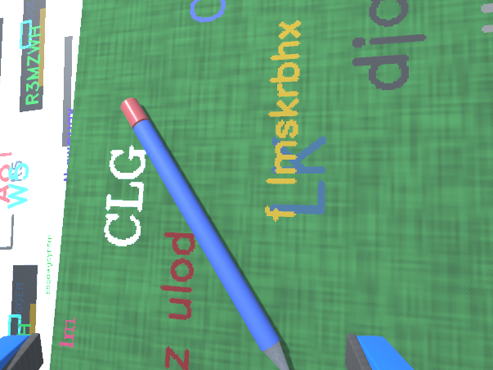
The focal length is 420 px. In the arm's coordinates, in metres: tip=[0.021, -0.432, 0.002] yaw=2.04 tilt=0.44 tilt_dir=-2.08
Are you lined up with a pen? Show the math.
Pen: at (206, 236)
Spot straight below the gripper: (271, 291)
Offset right in the picture ≈ -0.026 m
Offset up in the picture ≈ 0.023 m
Picture right, in the arm's axes = (cos(yaw), sin(yaw)) = (cos(2.04), sin(2.04)) = (-0.452, 0.892)
Picture up, in the arm's axes = (-sin(yaw), cos(yaw)) = (-0.892, -0.452)
Move = offset right × picture right + offset up × picture up = -0.026 × (-0.452, 0.892) + 0.023 × (-0.892, -0.452) = (-0.009, -0.034) m
New position = tip + move = (0.021, -0.432) + (-0.009, -0.034) = (0.012, -0.466) m
Distance to move = √((-0.009)² + (-0.034)²) = 0.035 m
Lined up (within 0.02 m)? 0.035 ≥ 0.02, so no
